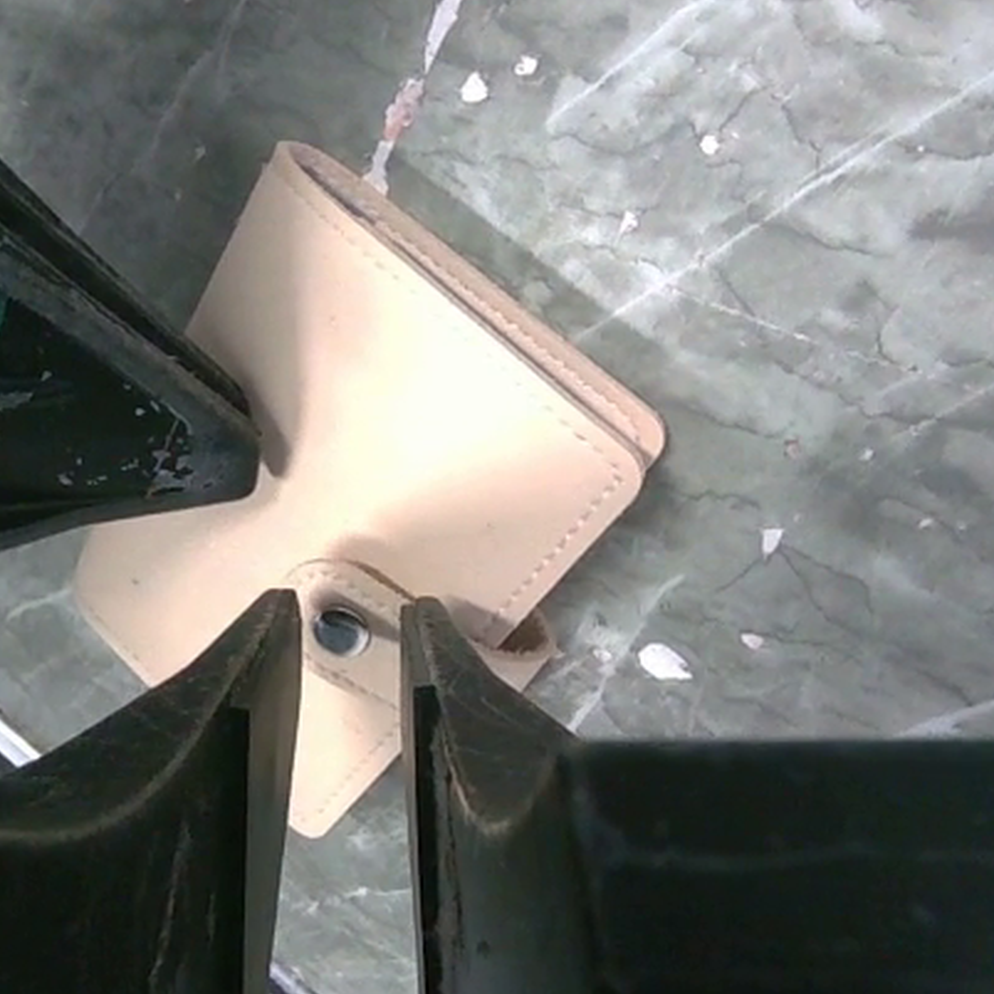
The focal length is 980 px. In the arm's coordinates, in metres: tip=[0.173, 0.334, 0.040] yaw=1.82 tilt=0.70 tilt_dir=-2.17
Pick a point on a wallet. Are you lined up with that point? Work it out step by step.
Wallet: pixel (453, 451)
Spot straight below the gripper: (399, 575)
Error right in the picture: about 0.008 m
Error up in the picture: about 0.022 m
Picture right, in the arm's axes = (cos(yaw), sin(yaw)) = (cos(1.82), sin(1.82)) = (-0.247, 0.969)
Picture up, in the arm's axes = (-sin(yaw), cos(yaw)) = (-0.969, -0.247)
Move = error right * picture right + error up * picture up = 0.008 * (-0.247, 0.969) + 0.022 * (-0.969, -0.247) = (-0.023, 0.002) m
Target = tip + move = (0.173, 0.334) + (-0.023, 0.002) = (0.150, 0.336) m
Distance to move = sqrt((-0.023)^2 + 0.002^2) = 0.023 m
Lined up (within 0.02 m)? 0.023 >= 0.02, so no
